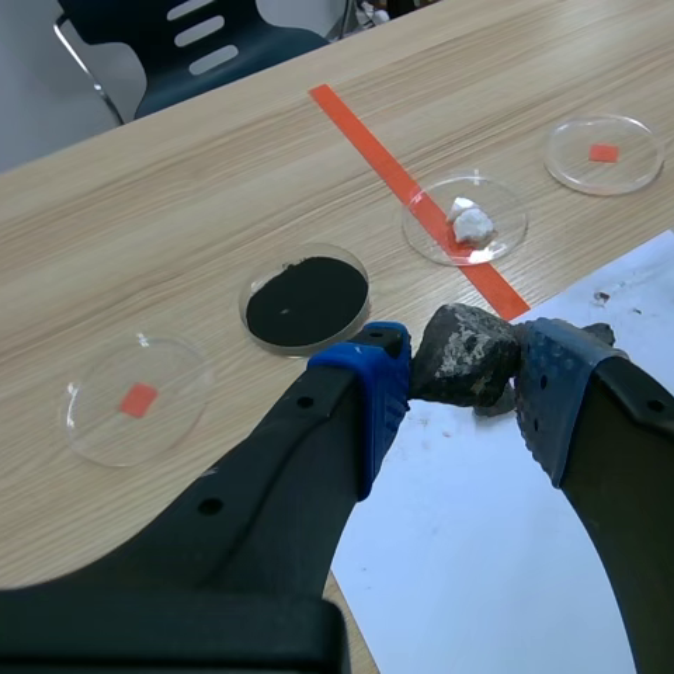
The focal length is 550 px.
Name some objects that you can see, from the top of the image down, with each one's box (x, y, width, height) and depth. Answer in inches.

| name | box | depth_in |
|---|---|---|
| dark chair | [55, 0, 272, 124] | 39.3 |
| orange tape strip | [309, 84, 220, 236] | 14.8 |
| clear petri dish | [545, 115, 119, 80] | 17.0 |
| clear petri dish | [402, 171, 126, 94] | 16.0 |
| white rock | [454, 206, 40, 43] | 15.2 |
| clear petri dish | [239, 244, 132, 113] | 14.8 |
| clear petri dish | [62, 334, 150, 132] | 13.7 |

